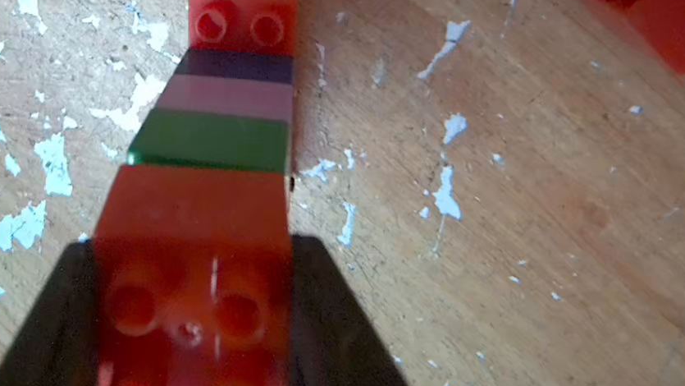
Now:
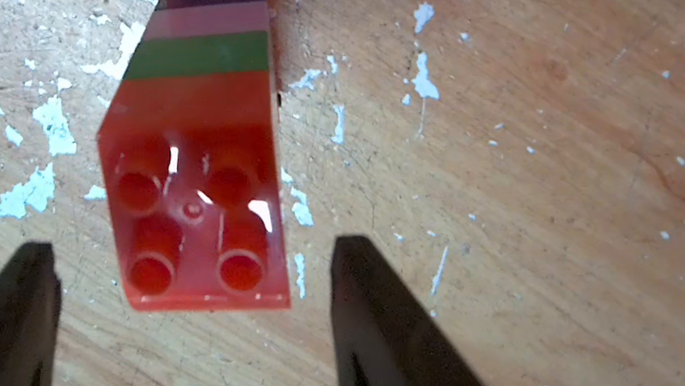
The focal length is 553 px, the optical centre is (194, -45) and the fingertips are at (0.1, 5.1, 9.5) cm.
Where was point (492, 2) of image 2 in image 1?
[532, 128]
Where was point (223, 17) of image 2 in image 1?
[245, 95]
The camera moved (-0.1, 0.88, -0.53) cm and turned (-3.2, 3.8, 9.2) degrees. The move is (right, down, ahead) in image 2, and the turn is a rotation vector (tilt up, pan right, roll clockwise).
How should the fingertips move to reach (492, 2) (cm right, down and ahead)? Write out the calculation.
Match in image 1: (532, 128)
Lens distortion: small, but non-square pixels can throw off triangulation
Depth ≈ 18.1 cm
Right of the camera = (x - centre x) × depth / focal length = (492 - 194) × 18.1 / 553 = 9.8 cm
Down from the camera = (y - centre y) × depth / focal length = (2 - (-45)) × 18.1 / 553 = 1.5 cm
Offset = (right, down, depth) - fingertips = (9.8, 1.5, 18.1) - (0.1, 5.1, 9.5) = (9.7, -3.6, 8.6) cm
Is that point where the fingertips would close? no
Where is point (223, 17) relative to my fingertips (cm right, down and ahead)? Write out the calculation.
Match in image 1: (245, 95)
Lens distortion: small, but non-square pixels can throw off triangulation
Depth ≈ 15.1 cm
Right of the camera = (x - centre x) × depth / focal length = (223 - 194) × 15.1 / 553 = 0.8 cm
Down from the camera = (y - centre y) × depth / focal length = (17 - (-45)) × 15.1 / 553 = 1.7 cm
Offset = (right, down, depth) - fingertips = (0.8, 1.7, 15.1) - (0.1, 5.1, 9.5) = (0.7, -3.4, 5.6) cm
Is that point where the fingertips would close? no
